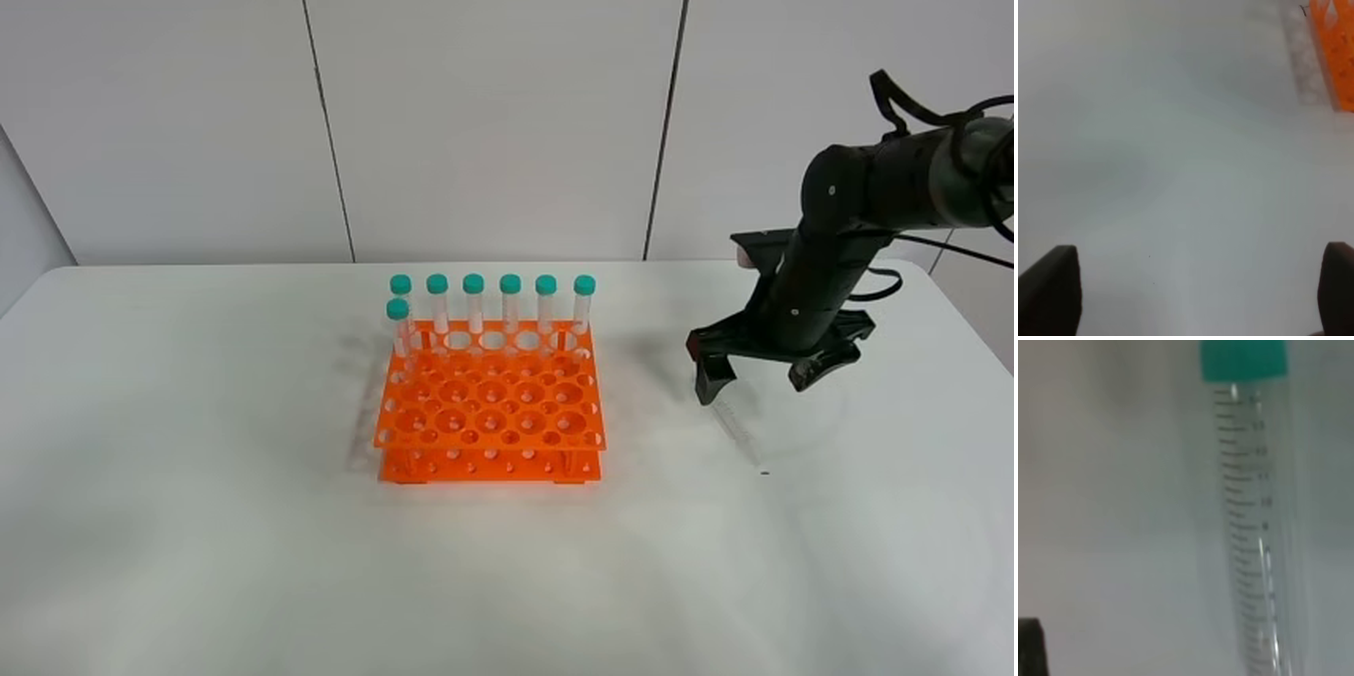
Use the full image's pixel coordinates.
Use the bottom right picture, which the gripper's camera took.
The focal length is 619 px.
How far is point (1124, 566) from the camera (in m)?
0.178
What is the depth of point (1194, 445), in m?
0.170
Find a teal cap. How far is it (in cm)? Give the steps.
Position in the image: (1244, 356)
Edges: (1200, 359), (1286, 352)
Size in the image = √((1286 − 1200)² + (359 − 352)²) = 86 px
Actual size ≈ 2.1 cm
Distance = focal length × actual size / size in the image = 619 × 2.1 / 86 = 15.1 cm
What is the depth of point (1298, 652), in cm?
18.3
